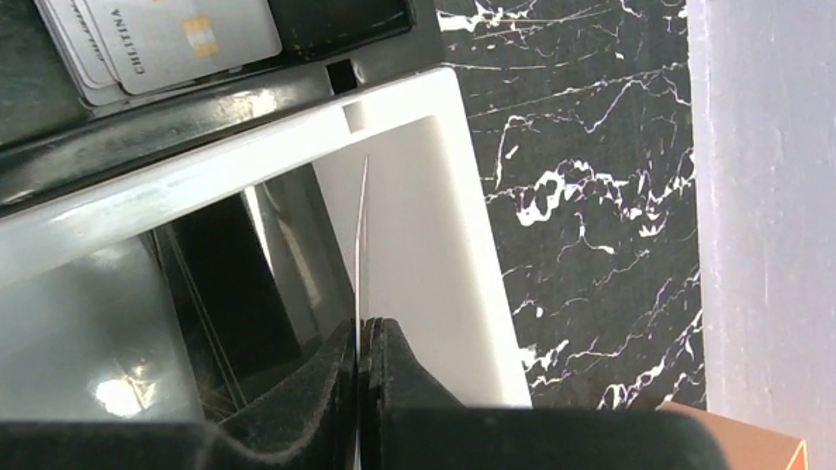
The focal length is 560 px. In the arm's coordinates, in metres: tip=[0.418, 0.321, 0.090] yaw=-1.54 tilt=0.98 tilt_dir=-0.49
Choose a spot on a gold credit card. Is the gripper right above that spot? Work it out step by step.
Gold credit card: at (154, 6)
Going straight down, the gripper lands at: (255, 298)
Error right in the picture ≈ -0.038 m
Error up in the picture ≈ 0.090 m
Picture right, in the arm's axes = (cos(yaw), sin(yaw)) = (cos(-1.54), sin(-1.54)) = (0.031, -1.000)
Picture up, in the arm's axes = (-sin(yaw), cos(yaw)) = (1.000, 0.031)
Move = error right · picture right + error up · picture up = -0.038 · (0.031, -1.000) + 0.090 · (1.000, 0.031) = (0.089, 0.041) m
Goal = tip + move = (0.418, 0.321) + (0.089, 0.041) = (0.507, 0.362) m
Distance to move = √(0.089² + 0.041²) = 0.098 m
Lined up (within 0.02 m)? 0.098 ≥ 0.02, so no
